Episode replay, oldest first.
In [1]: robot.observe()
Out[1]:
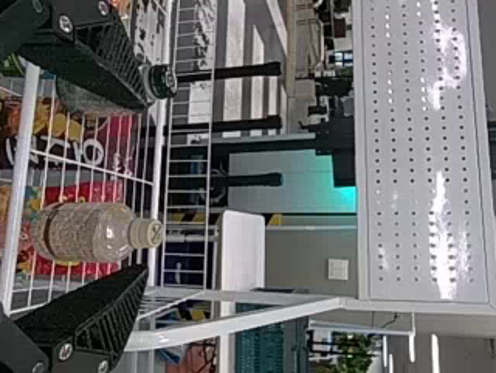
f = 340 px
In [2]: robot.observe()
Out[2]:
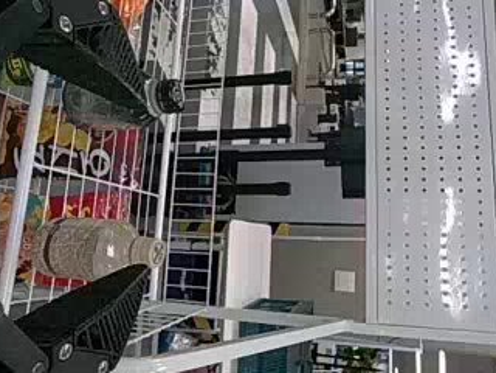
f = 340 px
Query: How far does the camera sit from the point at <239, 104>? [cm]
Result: 354
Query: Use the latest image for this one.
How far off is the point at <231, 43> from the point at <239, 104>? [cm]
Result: 61
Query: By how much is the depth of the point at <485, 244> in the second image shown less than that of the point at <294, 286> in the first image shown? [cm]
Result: 172
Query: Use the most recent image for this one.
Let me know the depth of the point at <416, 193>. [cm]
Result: 47
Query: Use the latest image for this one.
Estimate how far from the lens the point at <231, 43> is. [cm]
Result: 337
